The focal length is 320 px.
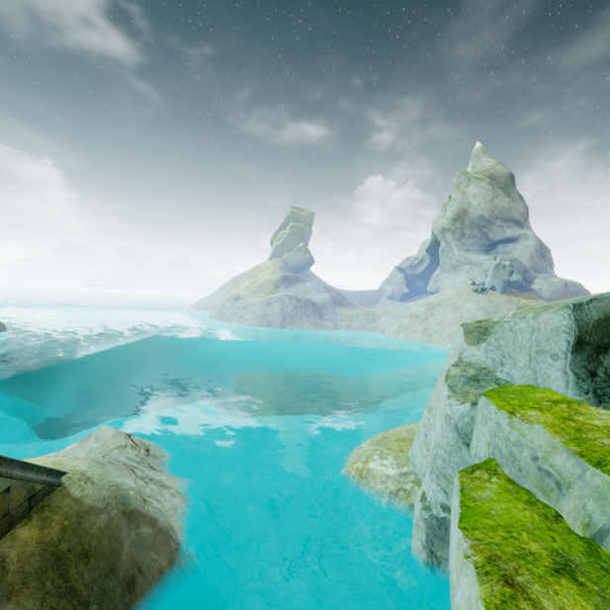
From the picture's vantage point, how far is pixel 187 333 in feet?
170

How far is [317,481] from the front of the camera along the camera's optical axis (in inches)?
332

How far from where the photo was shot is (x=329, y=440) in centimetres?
1102

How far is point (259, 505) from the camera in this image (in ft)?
25.0

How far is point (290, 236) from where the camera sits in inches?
2921

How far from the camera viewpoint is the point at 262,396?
104 feet

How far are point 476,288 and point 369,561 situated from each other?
4116cm

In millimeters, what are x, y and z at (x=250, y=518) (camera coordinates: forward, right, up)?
(7241, -1241, -4857)

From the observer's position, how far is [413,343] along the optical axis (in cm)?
3748

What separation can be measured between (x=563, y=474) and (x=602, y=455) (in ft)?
1.43

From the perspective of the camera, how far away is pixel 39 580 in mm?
3876

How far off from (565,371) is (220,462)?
8.45m

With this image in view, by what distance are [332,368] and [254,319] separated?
45.3 ft

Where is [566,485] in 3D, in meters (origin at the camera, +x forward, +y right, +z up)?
(3.49, 2.82, -1.96)

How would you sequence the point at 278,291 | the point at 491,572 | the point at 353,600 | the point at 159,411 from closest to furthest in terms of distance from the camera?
the point at 491,572 → the point at 353,600 → the point at 159,411 → the point at 278,291

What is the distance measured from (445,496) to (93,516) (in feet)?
19.1

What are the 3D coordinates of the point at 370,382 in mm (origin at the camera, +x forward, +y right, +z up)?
(31030, 6339, -7526)

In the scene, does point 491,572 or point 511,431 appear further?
point 511,431

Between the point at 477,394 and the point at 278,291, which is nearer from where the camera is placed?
the point at 477,394

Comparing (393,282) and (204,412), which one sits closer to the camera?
(204,412)

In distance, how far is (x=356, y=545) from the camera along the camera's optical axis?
22.0ft

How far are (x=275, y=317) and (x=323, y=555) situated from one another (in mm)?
37074

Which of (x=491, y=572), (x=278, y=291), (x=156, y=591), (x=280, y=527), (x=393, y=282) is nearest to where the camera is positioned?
(x=491, y=572)
